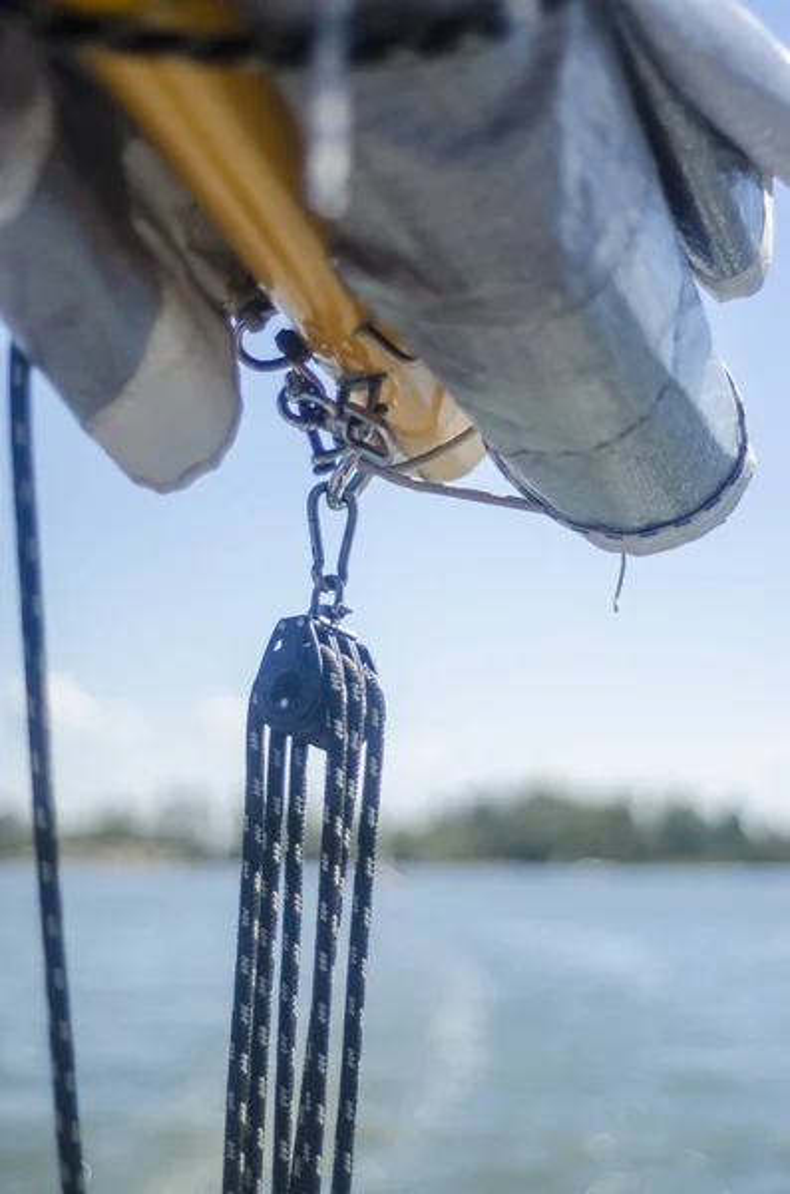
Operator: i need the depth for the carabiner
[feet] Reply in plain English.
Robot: 4.7 feet or so.
